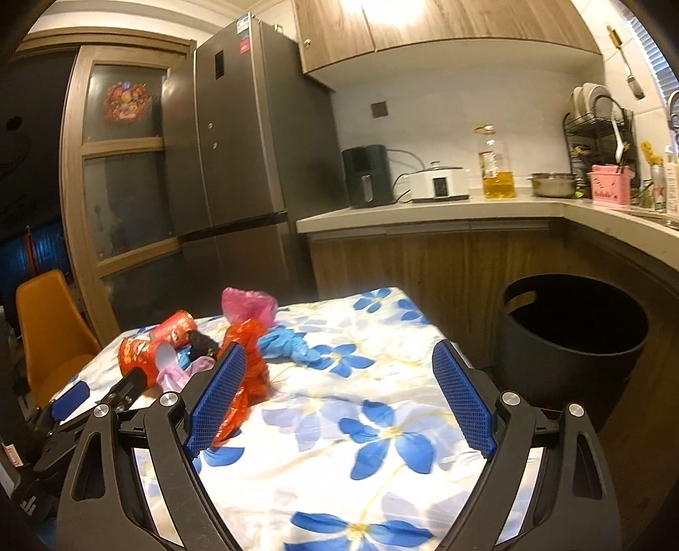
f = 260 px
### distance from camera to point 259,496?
0.159 m

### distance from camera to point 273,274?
0.991 m

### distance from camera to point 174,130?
0.990 m

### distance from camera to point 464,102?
1.036 m

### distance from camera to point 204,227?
1.080 m

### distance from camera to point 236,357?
0.102 m

